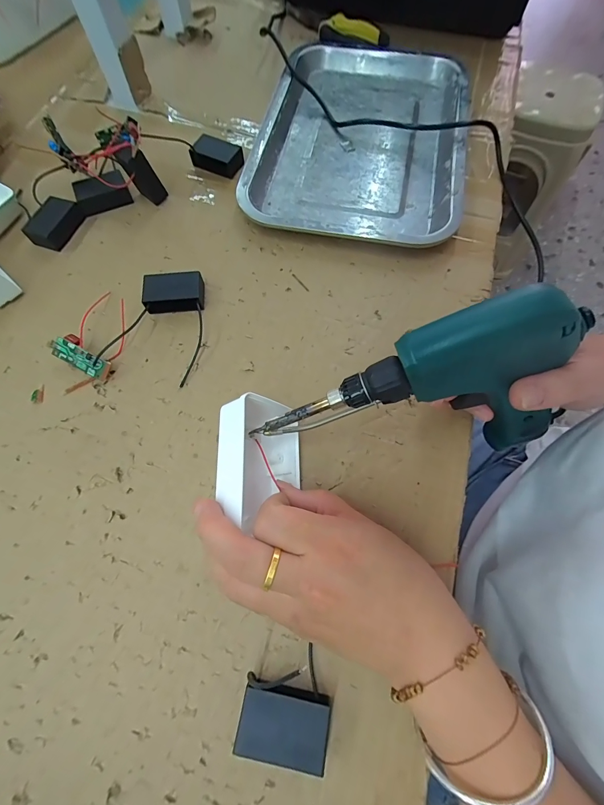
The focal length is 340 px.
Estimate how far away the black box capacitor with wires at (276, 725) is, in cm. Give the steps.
Endpoints: (239, 718), (328, 736)
True span: about 5.0 cm
Span in the image = sqrt((328 - 239)^2 + (736 - 718)^2) = 91 px
Depth = focal length * true span / span in the image = 340 * 5.0 / 91 = 18.7 cm
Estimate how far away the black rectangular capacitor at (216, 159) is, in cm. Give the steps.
Endpoints: (190, 146), (242, 166)
True span: about 5.8 cm
Span in the image = sqrt((242 - 190)^2 + (166 - 146)^2) = 56 px
Depth = focal length * true span / span in the image = 340 * 5.8 / 56 = 35.2 cm
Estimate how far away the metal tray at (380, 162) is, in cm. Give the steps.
Endpoints: (237, 183), (465, 181)
True span: about 24.3 cm
Span in the image = sqrt((465 - 237)^2 + (183 - 181)^2) = 228 px
Depth = focal length * true span / span in the image = 340 * 24.3 / 228 = 36.2 cm
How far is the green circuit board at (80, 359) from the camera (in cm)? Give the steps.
Endpoints: (51, 343), (108, 375)
True span: about 5.1 cm
Span in the image = sqrt((108 - 51)^2 + (375 - 343)^2) = 65 px
Depth = focal length * true span / span in the image = 340 * 5.1 / 65 = 26.7 cm
